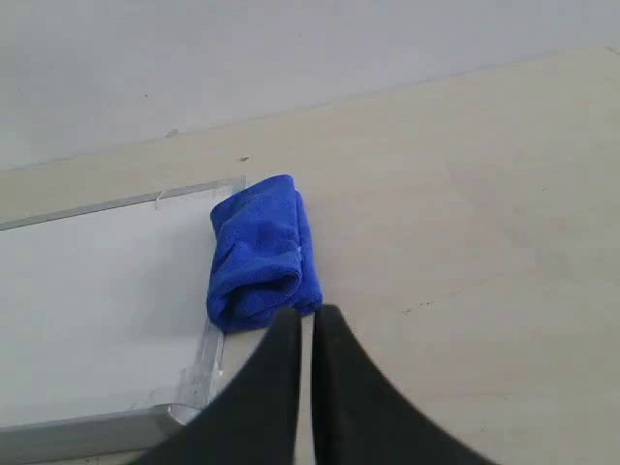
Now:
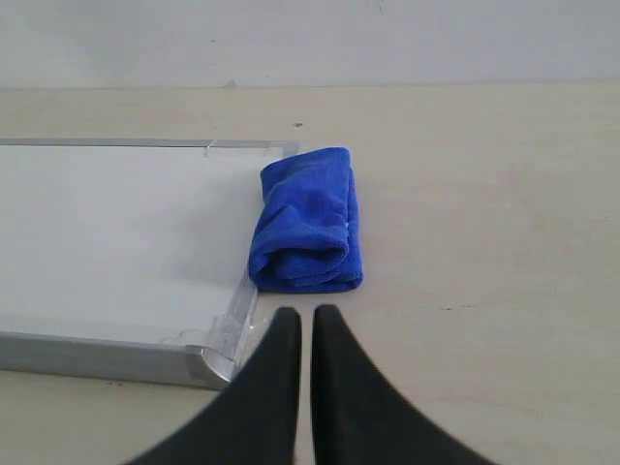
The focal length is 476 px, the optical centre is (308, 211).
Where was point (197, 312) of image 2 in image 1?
[164, 369]
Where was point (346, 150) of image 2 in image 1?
[288, 176]
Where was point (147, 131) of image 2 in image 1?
[94, 195]
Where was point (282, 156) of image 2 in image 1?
[229, 194]
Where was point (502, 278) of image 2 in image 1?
[455, 270]
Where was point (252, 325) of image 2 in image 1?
[221, 370]
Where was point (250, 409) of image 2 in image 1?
on the gripper
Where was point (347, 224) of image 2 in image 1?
[299, 248]
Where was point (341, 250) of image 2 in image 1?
[295, 276]
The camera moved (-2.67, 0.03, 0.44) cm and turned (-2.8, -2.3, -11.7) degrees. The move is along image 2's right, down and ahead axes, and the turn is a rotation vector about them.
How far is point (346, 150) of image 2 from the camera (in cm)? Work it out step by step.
In image 1: (288, 176)
Lens distortion: small
Corrected for the turn = (288, 176) rotated by (2.8, 2.3, 11.7) degrees = (317, 151)
Disparity in x = 317 - 346 = -29 px
Pixels from centre = 317 - 308 = 9 px
Depth = (focal length × move right - pixels from centre × move ahead) / disparity = (476 × (-2.67) - 9 × 0.44) / (-29) = (-1270.92 - 3.96) / (-29) = -1274.88 / (-29) = 44.0 cm
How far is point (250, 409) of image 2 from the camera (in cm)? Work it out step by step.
In image 1: it moves with the camera, so can't triangulate
Depth by eye ≈ 7.4 cm
